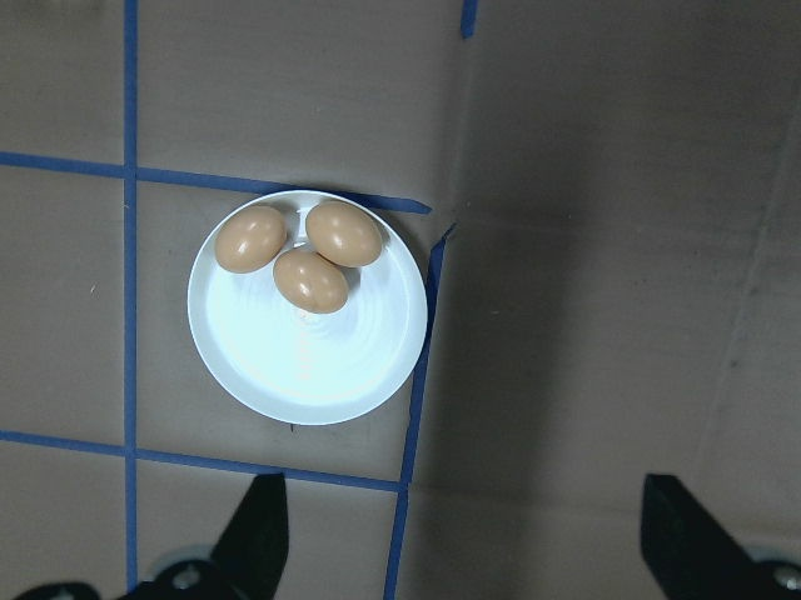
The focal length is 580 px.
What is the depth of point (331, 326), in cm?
45.4
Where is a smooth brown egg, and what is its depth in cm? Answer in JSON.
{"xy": [252, 236], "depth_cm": 40.5}
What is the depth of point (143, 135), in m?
0.430
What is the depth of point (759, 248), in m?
0.426
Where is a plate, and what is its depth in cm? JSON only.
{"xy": [304, 368], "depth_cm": 46.3}
